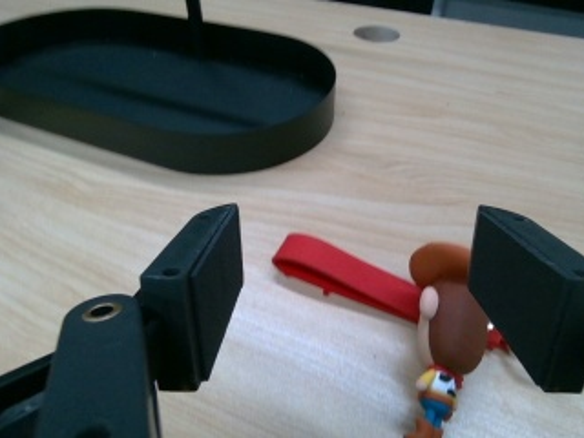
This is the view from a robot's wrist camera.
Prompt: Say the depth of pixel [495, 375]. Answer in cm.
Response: 14.9 cm

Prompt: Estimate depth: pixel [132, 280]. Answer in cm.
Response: 19.0 cm

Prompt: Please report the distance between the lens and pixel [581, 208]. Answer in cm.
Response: 21.5 cm

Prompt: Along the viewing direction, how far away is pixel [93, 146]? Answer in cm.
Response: 26.8 cm

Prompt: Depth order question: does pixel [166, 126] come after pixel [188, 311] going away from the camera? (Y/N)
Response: Y

